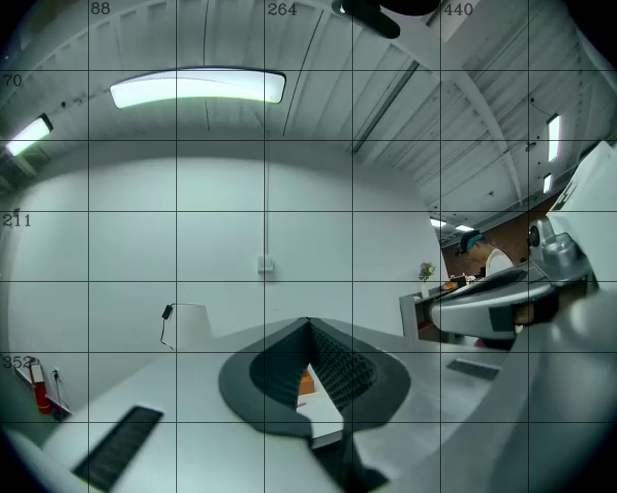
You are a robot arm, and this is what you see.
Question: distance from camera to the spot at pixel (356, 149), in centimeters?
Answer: 166.4 centimetres.

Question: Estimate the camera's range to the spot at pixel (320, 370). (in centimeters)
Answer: 8.9 centimetres.

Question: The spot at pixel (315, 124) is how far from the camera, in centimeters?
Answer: 136.5 centimetres.

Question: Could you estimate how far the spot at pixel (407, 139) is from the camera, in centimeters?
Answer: 146.3 centimetres.

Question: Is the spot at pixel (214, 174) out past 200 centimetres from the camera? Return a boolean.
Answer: False

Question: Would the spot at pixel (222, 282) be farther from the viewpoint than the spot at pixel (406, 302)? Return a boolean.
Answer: False

